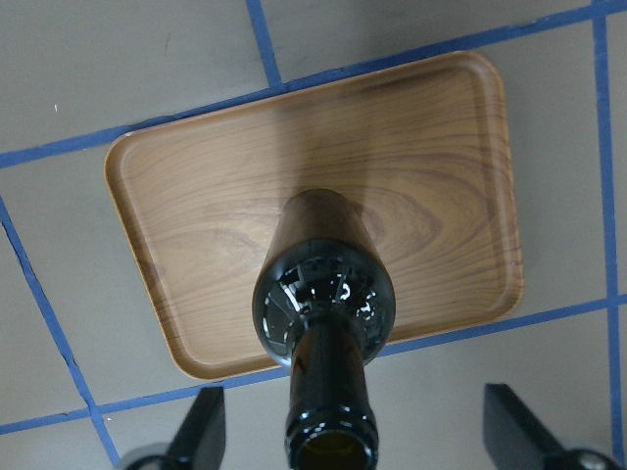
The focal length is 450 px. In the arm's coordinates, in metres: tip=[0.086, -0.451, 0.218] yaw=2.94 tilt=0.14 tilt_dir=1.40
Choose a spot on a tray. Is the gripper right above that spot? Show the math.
Tray: at (408, 139)
Where the gripper would land: (351, 399)
Gap right in the picture ≈ 0.061 m
Gap up in the picture ≈ 0.080 m
Picture right, in the arm's axes = (cos(yaw), sin(yaw)) = (cos(2.94), sin(2.94)) = (-0.980, 0.200)
Picture up, in the arm's axes = (-sin(yaw), cos(yaw)) = (-0.200, -0.980)
Move = gap right × picture right + gap up × picture up = 0.061 × (-0.980, 0.200) + 0.080 × (-0.200, -0.980) = (-0.076, -0.066) m
Goal = tip + move = (0.086, -0.451) + (-0.076, -0.066) = (0.010, -0.517) m
Distance to move = √((-0.076)² + (-0.066)²) = 0.101 m
Lined up (within 0.02 m)? 0.101 ≥ 0.02, so no
